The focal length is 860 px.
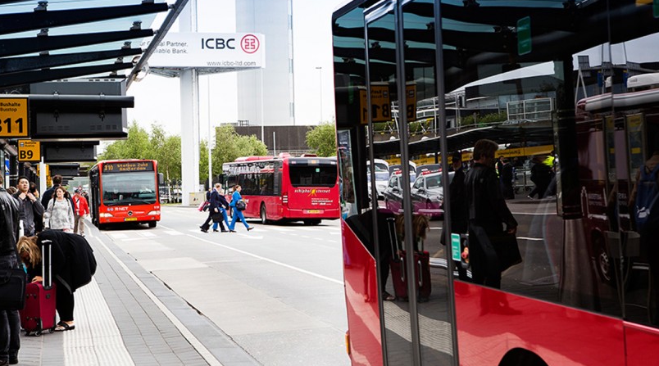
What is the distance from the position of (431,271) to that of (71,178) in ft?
224

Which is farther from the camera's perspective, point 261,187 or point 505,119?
point 261,187

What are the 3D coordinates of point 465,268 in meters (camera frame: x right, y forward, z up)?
(0.63, 3.97, -0.39)

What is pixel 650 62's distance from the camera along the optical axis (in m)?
2.69

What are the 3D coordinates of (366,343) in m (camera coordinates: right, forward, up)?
(0.24, 5.58, -1.04)

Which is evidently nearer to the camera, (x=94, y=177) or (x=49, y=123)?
(x=49, y=123)

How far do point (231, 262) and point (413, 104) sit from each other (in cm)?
1611

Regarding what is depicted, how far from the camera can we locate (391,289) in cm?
499

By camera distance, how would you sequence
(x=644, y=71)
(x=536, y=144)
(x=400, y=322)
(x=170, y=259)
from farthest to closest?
1. (x=170, y=259)
2. (x=400, y=322)
3. (x=536, y=144)
4. (x=644, y=71)

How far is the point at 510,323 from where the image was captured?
11.8ft

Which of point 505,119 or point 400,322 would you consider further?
point 400,322

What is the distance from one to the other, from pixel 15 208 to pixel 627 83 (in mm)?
6731

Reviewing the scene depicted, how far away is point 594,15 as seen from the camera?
2.95 m

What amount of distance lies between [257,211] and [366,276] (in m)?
37.3

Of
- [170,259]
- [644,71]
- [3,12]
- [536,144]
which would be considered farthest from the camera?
[170,259]

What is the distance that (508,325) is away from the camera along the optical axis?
11.8 feet

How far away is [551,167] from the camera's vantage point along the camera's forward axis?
10.6 feet

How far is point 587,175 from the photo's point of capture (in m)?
3.01

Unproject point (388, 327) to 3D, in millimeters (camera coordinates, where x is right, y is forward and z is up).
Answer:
(348, 5117, -862)

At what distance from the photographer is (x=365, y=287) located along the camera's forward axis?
547 cm

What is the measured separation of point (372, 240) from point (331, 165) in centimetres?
3308

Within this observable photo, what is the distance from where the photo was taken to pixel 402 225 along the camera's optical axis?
4745 millimetres

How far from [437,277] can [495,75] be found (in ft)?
3.76
